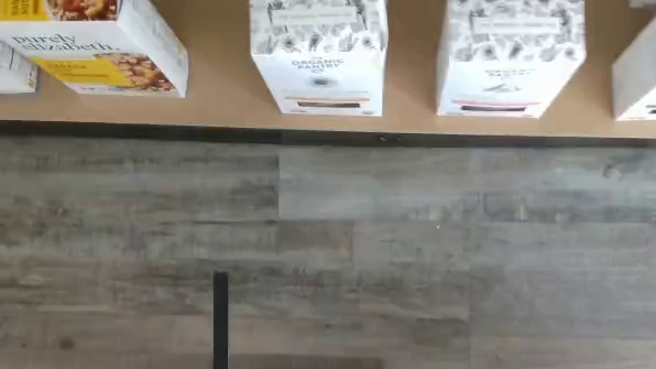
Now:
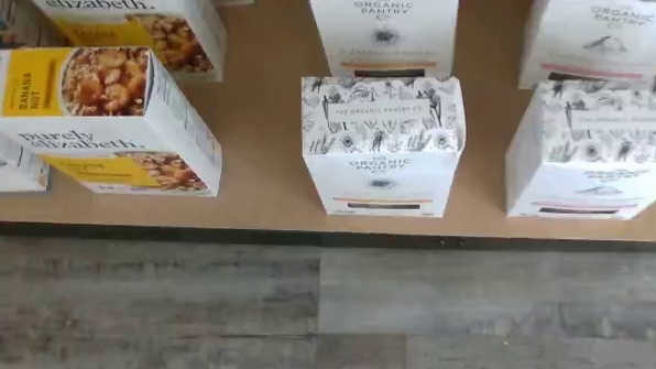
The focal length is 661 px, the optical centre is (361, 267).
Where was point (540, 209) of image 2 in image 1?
[462, 107]
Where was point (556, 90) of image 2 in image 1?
[462, 0]
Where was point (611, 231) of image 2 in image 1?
[525, 128]
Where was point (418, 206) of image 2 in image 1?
[358, 105]
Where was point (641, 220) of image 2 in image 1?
[548, 118]
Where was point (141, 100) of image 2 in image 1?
[114, 7]
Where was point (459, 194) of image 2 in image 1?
[395, 95]
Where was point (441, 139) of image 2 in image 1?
[367, 41]
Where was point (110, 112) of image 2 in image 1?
[89, 18]
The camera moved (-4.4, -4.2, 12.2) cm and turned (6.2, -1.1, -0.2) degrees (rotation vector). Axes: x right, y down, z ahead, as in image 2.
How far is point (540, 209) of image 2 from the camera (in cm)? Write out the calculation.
Match in image 1: (462, 107)
Lens distortion: small
Without the rotation = (462, 107) rotated by (-6.2, 1.1, 0.2) degrees = (473, 181)
Disparity in x = 473 − 540 = -67 px
Pixels from centre = 473 − 361 = 112 px
Depth = (focal length × move right − pixels from centre × move ahead) / disparity = (661 × (-4.4) − 112 × 12.2) / (-67) = (-2908.4 − 1366.4) / (-67) = -4274.8 / (-67) = 63.8 cm
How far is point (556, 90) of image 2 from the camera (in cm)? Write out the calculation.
Match in image 1: (462, 0)
Lens distortion: small
Without the rotation = (462, 0) rotated by (-6.2, 1.1, 0.2) degrees = (472, 80)
Disparity in x = 472 − 556 = -84 px
Pixels from centre = 472 − 361 = 111 px
Depth = (focal length × move right − pixels from centre × move ahead) / disparity = (661 × (-4.4) − 111 × 12.2) / (-84) = (-2908.4 − 1354.2) / (-84) = -4262.6 / (-84) = 50.7 cm
